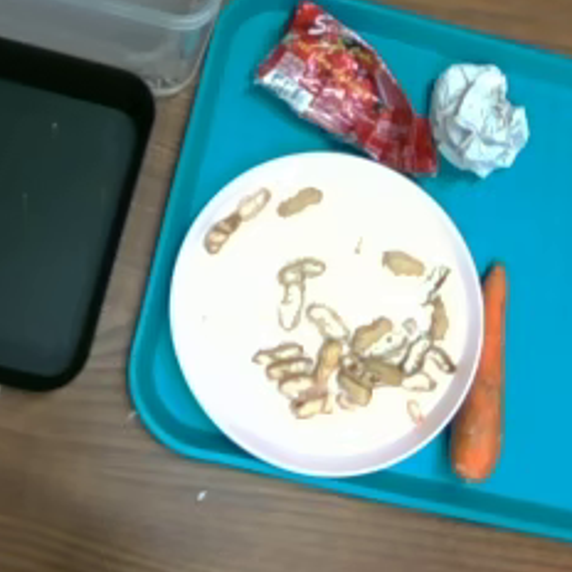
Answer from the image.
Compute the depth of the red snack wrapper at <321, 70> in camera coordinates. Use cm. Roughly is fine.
51cm
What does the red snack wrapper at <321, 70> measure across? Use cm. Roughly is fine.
6cm
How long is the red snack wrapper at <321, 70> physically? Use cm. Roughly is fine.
12cm
